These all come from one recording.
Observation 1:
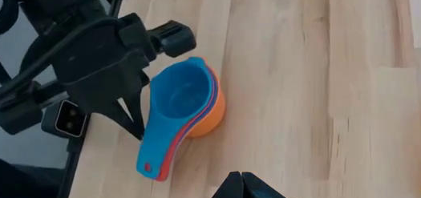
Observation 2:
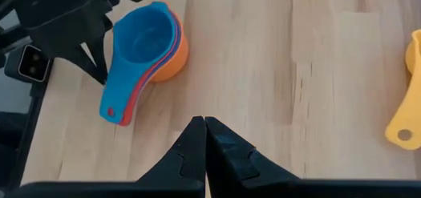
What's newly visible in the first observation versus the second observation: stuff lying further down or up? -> Up
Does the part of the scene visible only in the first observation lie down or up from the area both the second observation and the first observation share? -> Up
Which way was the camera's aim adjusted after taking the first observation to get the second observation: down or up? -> Down
